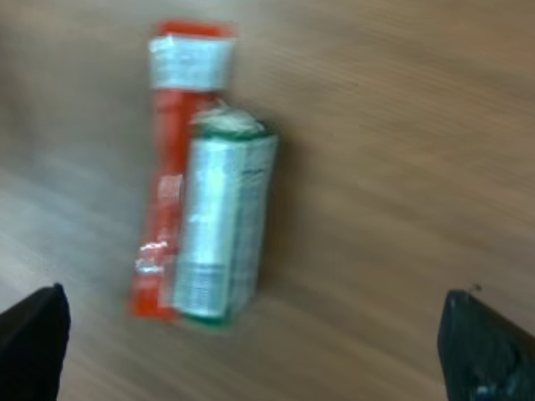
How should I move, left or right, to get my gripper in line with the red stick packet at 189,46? left
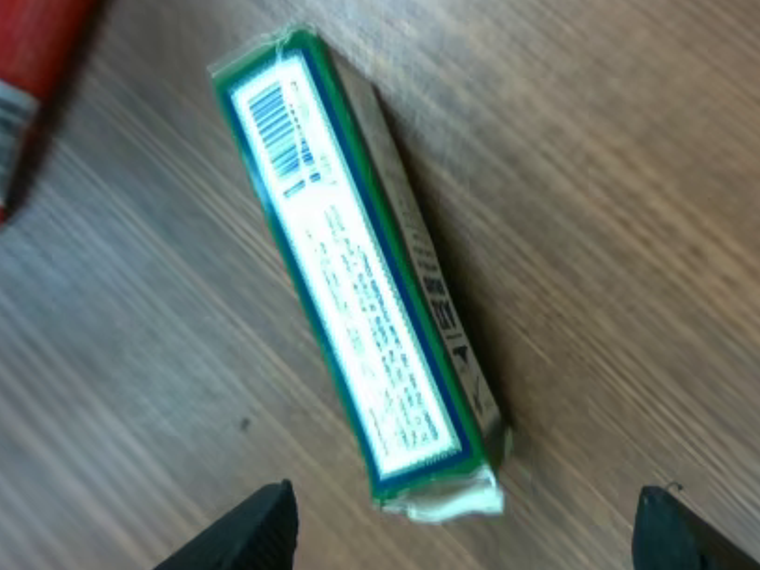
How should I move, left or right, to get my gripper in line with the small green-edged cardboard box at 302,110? left
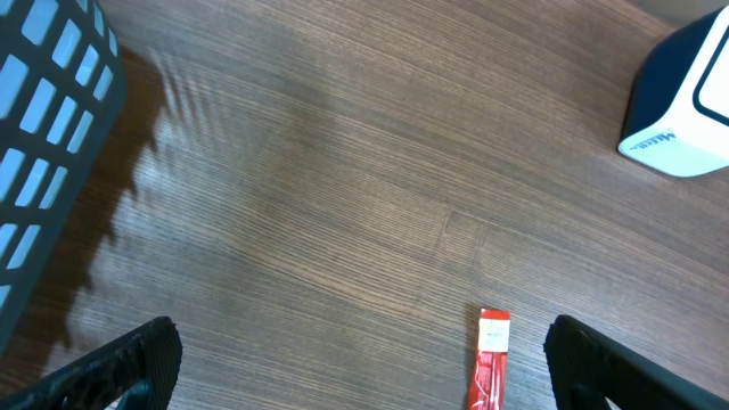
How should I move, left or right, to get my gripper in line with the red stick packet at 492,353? right
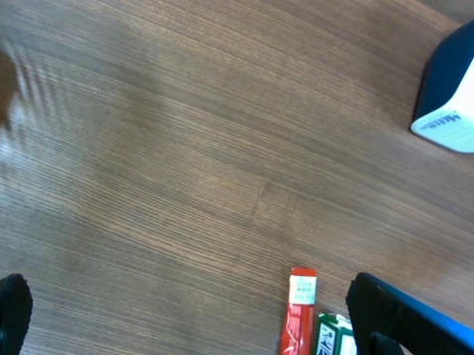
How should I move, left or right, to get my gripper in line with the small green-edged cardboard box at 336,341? right
